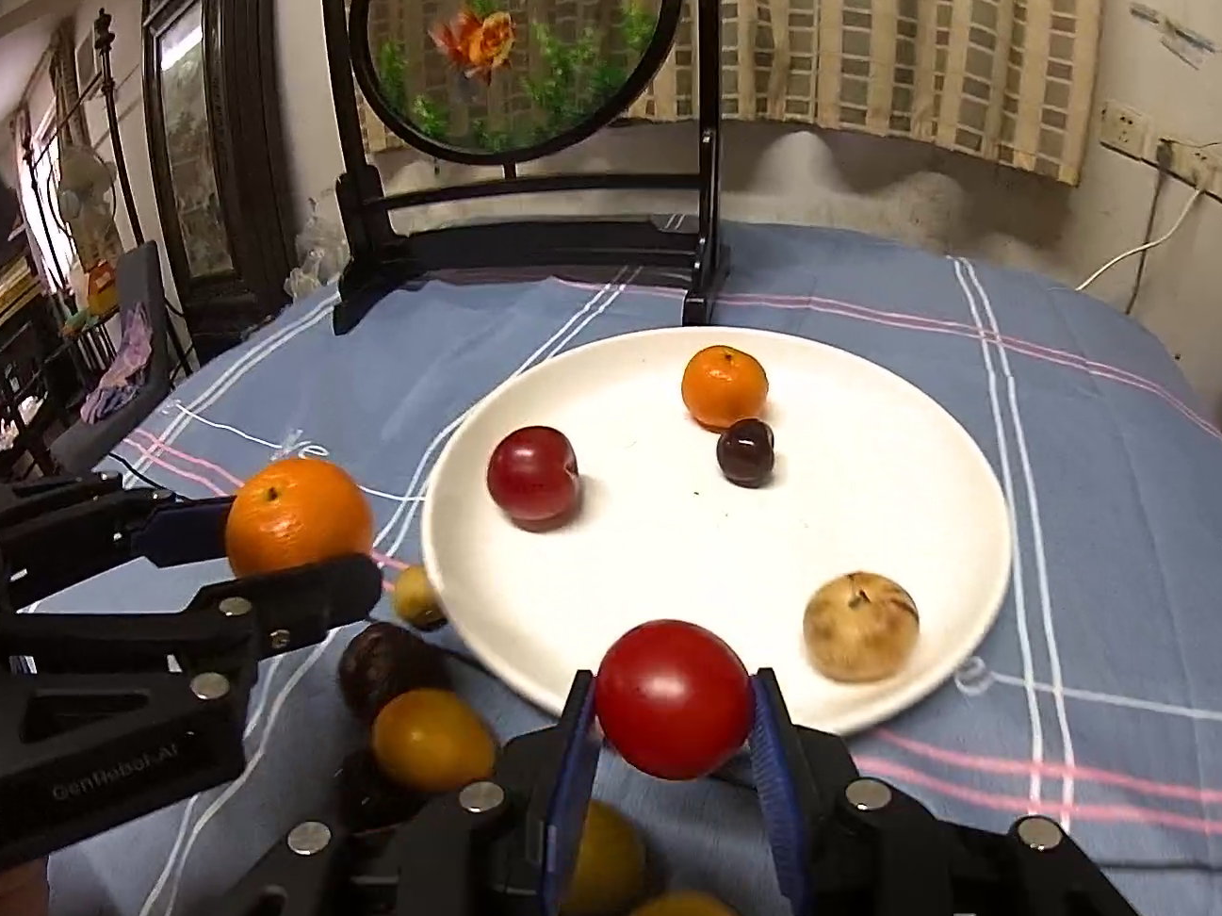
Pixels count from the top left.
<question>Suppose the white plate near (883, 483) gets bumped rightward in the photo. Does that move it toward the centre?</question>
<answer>no</answer>
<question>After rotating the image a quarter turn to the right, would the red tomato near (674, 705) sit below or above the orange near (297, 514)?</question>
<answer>below</answer>
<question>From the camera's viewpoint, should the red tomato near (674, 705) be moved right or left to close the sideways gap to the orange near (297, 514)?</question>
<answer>left</answer>
